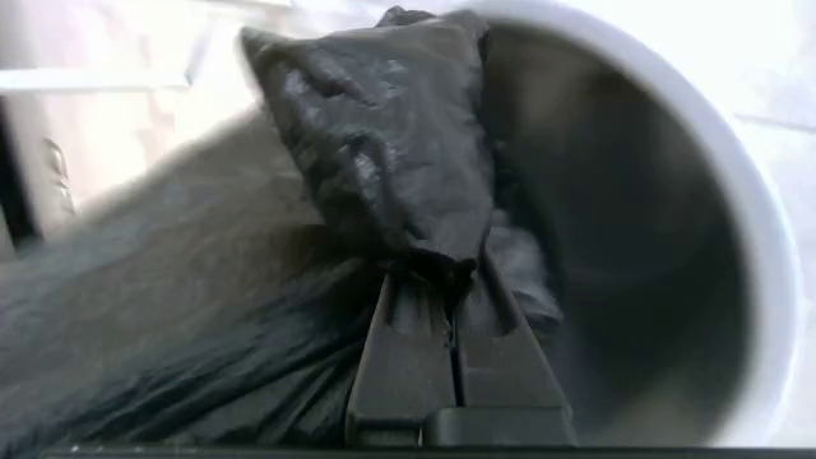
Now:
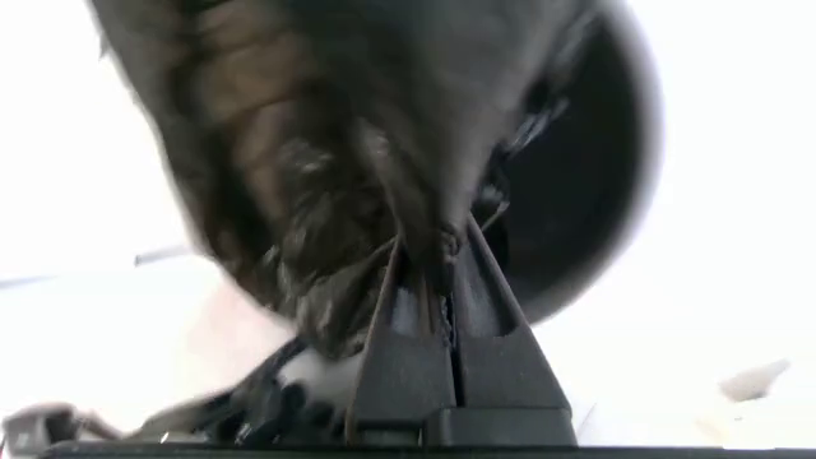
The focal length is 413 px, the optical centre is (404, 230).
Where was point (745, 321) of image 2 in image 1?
out of view
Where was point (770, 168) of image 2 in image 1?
out of view
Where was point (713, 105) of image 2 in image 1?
out of view
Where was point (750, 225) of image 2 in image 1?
out of view
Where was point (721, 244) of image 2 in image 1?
out of view
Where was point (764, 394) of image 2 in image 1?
out of view
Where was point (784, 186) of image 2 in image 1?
out of view
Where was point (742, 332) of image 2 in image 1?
out of view
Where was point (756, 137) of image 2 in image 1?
out of view
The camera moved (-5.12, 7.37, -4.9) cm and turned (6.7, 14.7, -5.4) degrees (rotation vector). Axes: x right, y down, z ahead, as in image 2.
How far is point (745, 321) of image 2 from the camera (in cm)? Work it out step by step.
In image 1: out of view, so can't triangulate
Depth by eye ≈ 44.6 cm
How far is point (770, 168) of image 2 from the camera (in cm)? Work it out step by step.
In image 1: out of view, so can't triangulate
Depth by eye ≈ 43.3 cm
